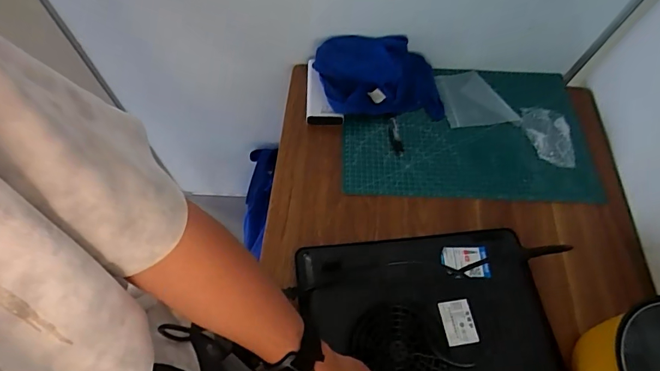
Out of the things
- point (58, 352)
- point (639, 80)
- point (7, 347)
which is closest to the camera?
point (7, 347)

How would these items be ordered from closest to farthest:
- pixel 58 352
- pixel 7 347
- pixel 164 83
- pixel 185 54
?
pixel 7 347, pixel 58 352, pixel 185 54, pixel 164 83

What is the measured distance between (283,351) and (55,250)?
205 mm

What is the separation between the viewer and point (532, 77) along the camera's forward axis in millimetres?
878

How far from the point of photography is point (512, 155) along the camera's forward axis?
0.745 meters

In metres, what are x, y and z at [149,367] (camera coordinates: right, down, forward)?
(-0.129, 0.130, 0.298)

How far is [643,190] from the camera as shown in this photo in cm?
76.1

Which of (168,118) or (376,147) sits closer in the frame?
(376,147)

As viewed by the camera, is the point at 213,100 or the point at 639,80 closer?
the point at 639,80

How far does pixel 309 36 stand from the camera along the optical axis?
81.1 cm

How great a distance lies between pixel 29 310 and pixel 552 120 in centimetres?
81.7

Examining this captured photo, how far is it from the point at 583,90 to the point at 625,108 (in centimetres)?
8.7

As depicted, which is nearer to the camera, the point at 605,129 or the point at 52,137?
the point at 52,137

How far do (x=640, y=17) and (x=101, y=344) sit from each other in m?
0.910

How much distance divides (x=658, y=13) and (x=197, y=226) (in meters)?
0.835

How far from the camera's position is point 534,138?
76.3cm

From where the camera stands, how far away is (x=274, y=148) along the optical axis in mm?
1148

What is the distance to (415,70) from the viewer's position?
30.78 inches

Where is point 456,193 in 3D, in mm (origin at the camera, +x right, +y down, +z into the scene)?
(213, 14, 704)

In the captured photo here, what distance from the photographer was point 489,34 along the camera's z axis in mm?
784

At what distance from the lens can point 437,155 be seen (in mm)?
743

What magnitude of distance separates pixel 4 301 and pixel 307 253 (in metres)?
0.427

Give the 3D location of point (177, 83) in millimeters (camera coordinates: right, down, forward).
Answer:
(-383, -256, 1050)
